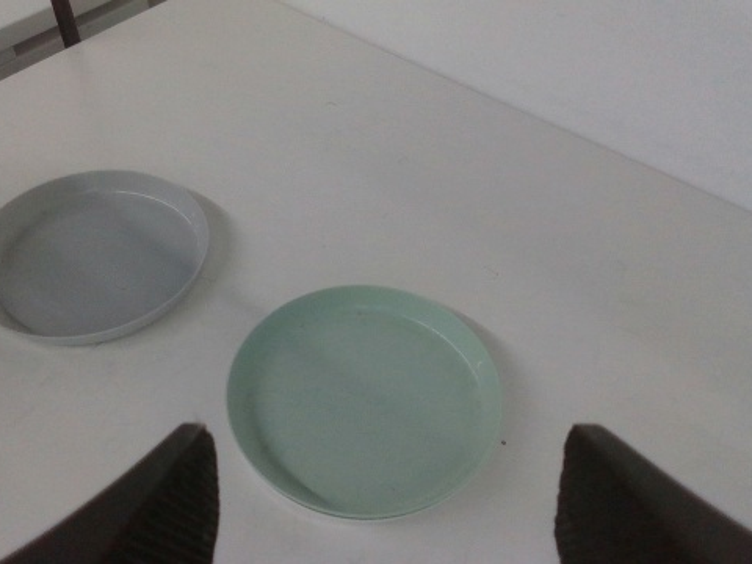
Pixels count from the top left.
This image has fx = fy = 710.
[request] What's the minimum gripper opening that fits around the pale mint green bowl @ (364, 395)?
[reply] The pale mint green bowl @ (364, 395) is roughly 18.5 centimeters across.
[request] Checking: how far is the grey bowl @ (90, 254) from my camera right now?
[reply] From where the picture was taken, the grey bowl @ (90, 254) is about 58.0 centimeters away.
[request] Based on this photo, what's the distance between the pale mint green bowl @ (364, 395) and the grey bowl @ (90, 254)?
[reply] Measured point to point, the pale mint green bowl @ (364, 395) and the grey bowl @ (90, 254) are 26.0 centimeters apart.
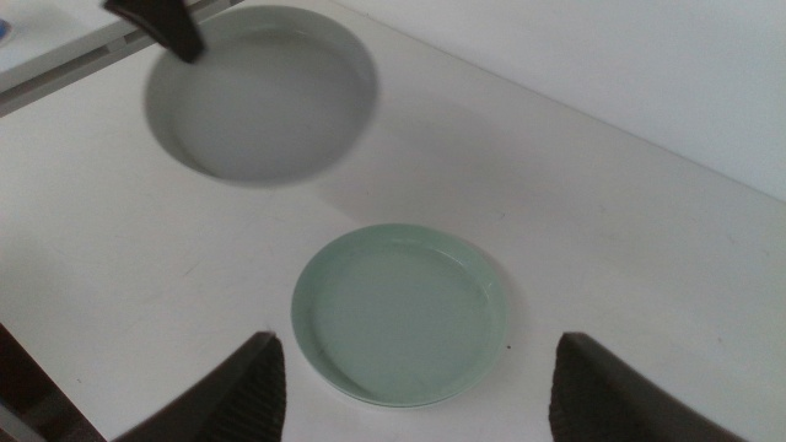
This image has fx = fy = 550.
[request] What's the minimum gripper opening that fits around the mint green bowl @ (399, 312)?
[reply] The mint green bowl @ (399, 312) is roughly 18.6 centimeters across.
[request] Checking: how far is the mint green bowl @ (399, 312) from my camera right now?
[reply] From where the picture was taken, the mint green bowl @ (399, 312) is about 48.8 centimeters away.
[request] Based on this photo, what's the distance between the mint green bowl @ (399, 312) and the grey bowl @ (257, 104)?
[reply] Measured point to point, the mint green bowl @ (399, 312) and the grey bowl @ (257, 104) are 21.3 centimeters apart.
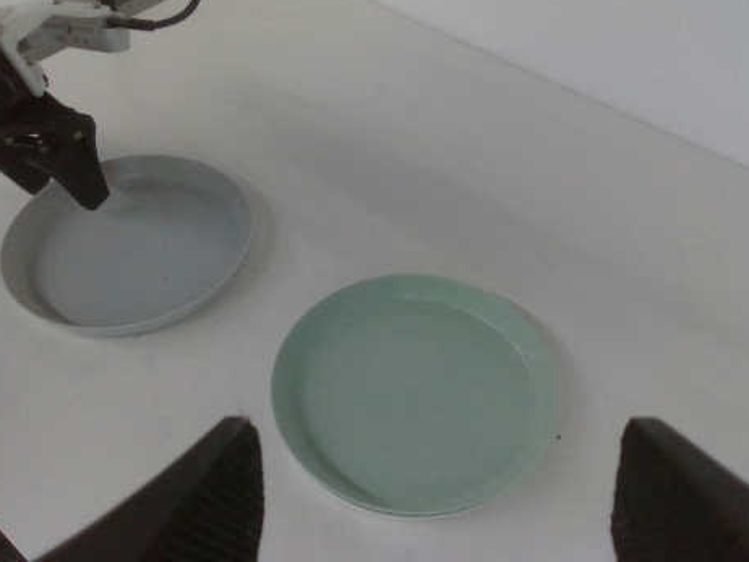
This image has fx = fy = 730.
[request] What's the minimum gripper opening that fits around the green bowl @ (414, 391)?
[reply] The green bowl @ (414, 391) is roughly 18.7 centimeters across.
[request] Checking: how far is the grey bowl @ (138, 245) from my camera right now?
[reply] From where the picture was taken, the grey bowl @ (138, 245) is about 57.6 centimeters away.
[request] Based on this photo, what's the distance between the green bowl @ (414, 391) and the grey bowl @ (138, 245)?
[reply] Measured point to point, the green bowl @ (414, 391) and the grey bowl @ (138, 245) are 25.2 centimeters apart.
